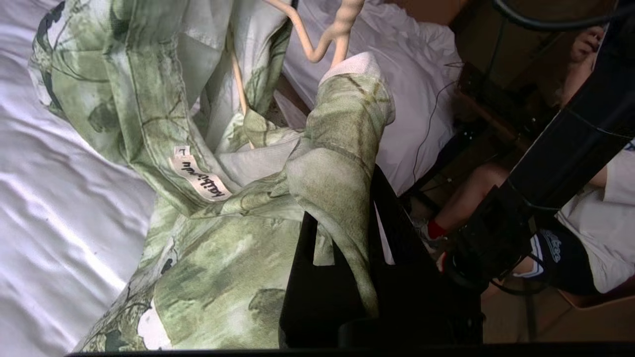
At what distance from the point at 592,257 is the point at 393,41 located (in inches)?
43.74

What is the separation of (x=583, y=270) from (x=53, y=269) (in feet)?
4.500

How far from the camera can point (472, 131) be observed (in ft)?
4.140

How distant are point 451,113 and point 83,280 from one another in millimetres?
1285

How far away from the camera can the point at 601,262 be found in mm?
1031

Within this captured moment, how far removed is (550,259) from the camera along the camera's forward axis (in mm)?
1046

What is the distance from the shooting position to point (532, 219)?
0.371 meters

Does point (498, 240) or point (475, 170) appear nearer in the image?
point (498, 240)

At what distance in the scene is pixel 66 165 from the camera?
1.324 feet

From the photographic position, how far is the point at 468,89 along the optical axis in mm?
1041

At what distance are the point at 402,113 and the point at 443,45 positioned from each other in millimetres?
887

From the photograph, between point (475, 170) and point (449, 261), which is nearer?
point (449, 261)

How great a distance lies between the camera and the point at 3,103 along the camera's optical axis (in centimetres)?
41.1

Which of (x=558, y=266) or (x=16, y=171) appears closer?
(x=16, y=171)

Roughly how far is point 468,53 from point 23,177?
261.0cm

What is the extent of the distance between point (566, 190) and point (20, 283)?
56.1cm

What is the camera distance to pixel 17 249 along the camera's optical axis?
1.067ft

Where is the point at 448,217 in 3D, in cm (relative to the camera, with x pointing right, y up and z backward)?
(59.3, -15.8, -145.2)

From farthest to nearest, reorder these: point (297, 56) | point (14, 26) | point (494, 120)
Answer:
point (297, 56) → point (494, 120) → point (14, 26)

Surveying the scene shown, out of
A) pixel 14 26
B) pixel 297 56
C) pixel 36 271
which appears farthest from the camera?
pixel 297 56

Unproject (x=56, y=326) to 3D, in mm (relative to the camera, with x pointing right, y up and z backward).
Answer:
(-246, -136, -298)

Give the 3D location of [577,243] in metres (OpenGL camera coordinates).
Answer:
(0.883, -0.206, -1.077)

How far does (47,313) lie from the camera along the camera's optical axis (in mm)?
301
